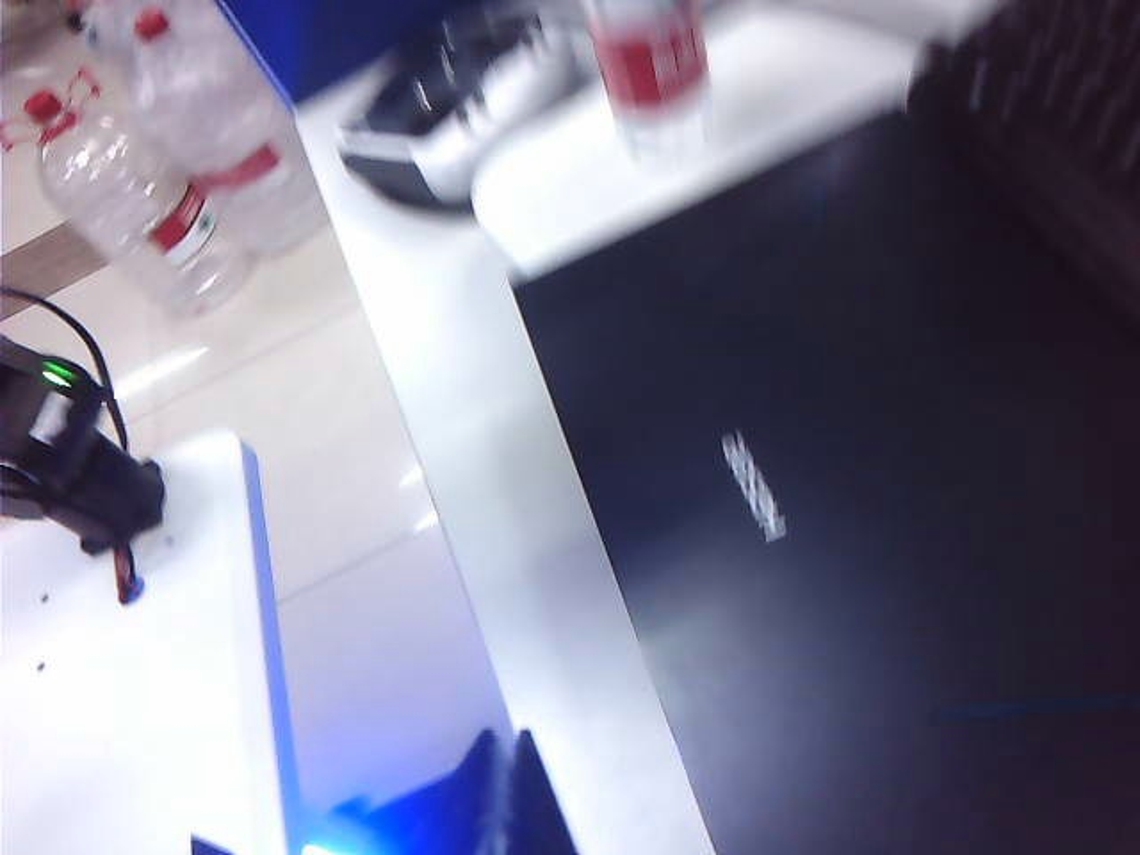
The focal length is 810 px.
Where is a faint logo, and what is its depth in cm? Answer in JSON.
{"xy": [752, 485], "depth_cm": 35.6}
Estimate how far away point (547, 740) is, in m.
0.393
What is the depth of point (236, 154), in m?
1.943
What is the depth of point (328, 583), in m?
1.611
